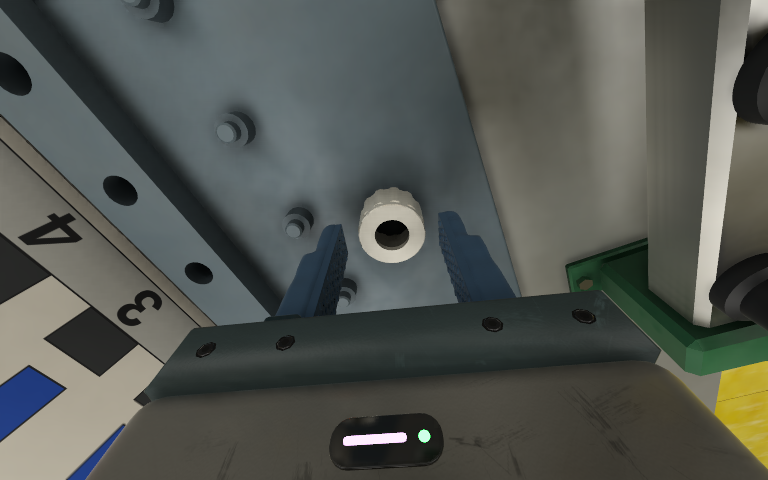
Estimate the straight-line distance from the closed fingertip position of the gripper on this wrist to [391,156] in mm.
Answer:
44

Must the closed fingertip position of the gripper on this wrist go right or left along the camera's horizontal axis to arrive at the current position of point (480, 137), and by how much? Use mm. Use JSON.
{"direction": "right", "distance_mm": 51}

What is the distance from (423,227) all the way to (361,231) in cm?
3.4

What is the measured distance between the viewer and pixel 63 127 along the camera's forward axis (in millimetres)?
140

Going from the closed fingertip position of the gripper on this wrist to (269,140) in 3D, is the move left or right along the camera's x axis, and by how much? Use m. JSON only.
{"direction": "left", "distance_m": 0.067}

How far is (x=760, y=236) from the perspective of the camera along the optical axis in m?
0.12

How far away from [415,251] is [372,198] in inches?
1.57

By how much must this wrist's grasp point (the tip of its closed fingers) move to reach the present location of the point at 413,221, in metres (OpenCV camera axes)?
(0.012, -0.006, -0.008)

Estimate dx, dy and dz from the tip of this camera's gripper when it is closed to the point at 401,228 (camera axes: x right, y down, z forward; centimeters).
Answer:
(0.7, -0.4, 2.3)

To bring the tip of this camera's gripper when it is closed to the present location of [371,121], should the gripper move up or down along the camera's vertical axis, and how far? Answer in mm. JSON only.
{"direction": "up", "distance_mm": 60}

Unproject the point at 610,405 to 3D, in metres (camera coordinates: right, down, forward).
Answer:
(0.038, 0.028, 0.049)

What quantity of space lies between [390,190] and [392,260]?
0.04 metres

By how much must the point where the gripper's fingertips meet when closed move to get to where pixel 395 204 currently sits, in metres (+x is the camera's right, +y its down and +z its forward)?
(0.002, -0.015, -0.012)

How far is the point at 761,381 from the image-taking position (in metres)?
1.57

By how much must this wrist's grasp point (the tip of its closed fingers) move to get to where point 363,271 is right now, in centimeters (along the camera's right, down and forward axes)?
(-1.9, 2.6, 4.0)

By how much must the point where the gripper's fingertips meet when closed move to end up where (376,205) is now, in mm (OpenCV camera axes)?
(-8, -15, -8)

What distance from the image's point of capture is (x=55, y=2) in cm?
13.1

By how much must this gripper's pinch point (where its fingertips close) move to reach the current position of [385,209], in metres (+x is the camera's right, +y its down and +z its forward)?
(-0.003, -0.012, -0.012)

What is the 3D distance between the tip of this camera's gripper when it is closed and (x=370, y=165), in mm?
41

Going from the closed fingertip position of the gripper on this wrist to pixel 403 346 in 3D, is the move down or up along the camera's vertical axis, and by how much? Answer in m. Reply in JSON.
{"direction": "down", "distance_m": 0.028}
